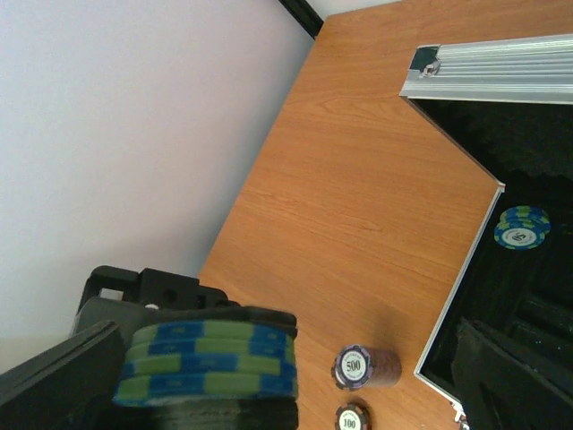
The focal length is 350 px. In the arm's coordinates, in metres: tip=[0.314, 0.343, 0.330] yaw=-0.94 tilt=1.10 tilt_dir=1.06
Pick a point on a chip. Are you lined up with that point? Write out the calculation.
Chip: pixel (203, 362)
Going straight down, the gripper lands at: (290, 338)
Offset right in the image: about 0.002 m
Offset up in the image: about -0.009 m
Image right, in the arm's axes = (cos(yaw), sin(yaw)) = (cos(-0.94), sin(-0.94)) = (0.590, -0.808)
Image up, in the arm's axes = (-sin(yaw), cos(yaw)) = (0.808, 0.590)
Move = offset right * image right + offset up * image up = 0.002 * (0.590, -0.808) + (-0.009) * (0.808, 0.590) = (-0.006, -0.007) m
Target = tip + move = (0.314, 0.343) + (-0.006, -0.007) = (0.308, 0.336) m
Distance to move = sqrt((-0.006)^2 + (-0.007)^2) = 0.009 m
Lined up (within 0.02 m)? 0.009 < 0.02, so yes
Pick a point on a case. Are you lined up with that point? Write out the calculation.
Case: pixel (498, 96)
Going straight down, the gripper lands at: (290, 338)
Offset right in the image: about 0.062 m
Offset up in the image: about 0.117 m
Image right, in the arm's axes = (cos(yaw), sin(yaw)) = (cos(-0.94), sin(-0.94)) = (0.590, -0.808)
Image up, in the arm's axes = (-sin(yaw), cos(yaw)) = (0.808, 0.590)
Move = offset right * image right + offset up * image up = 0.062 * (0.590, -0.808) + 0.117 * (0.808, 0.590) = (0.131, 0.019) m
Target = tip + move = (0.314, 0.343) + (0.131, 0.019) = (0.445, 0.362) m
Distance to move = sqrt(0.131^2 + 0.019^2) = 0.132 m
Lined up (within 0.02 m)? 0.132 >= 0.02, so no
